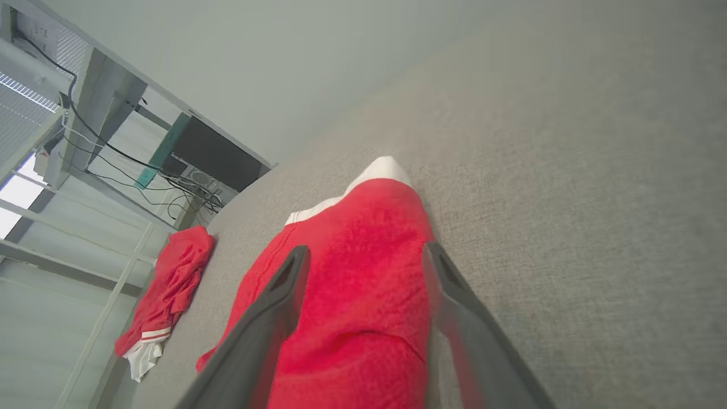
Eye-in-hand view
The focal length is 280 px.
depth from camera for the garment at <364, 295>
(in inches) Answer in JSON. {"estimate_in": 5.9}
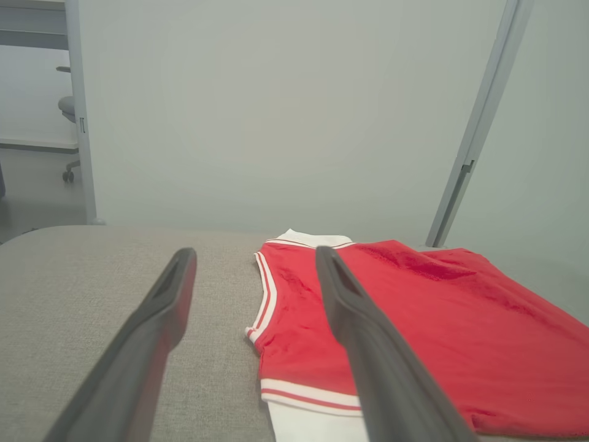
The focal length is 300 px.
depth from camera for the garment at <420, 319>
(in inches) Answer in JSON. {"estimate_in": 13.8}
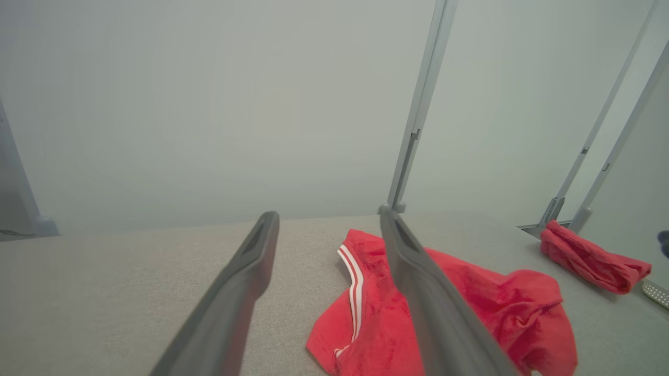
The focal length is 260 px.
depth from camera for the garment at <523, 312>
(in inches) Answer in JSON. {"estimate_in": 7.7}
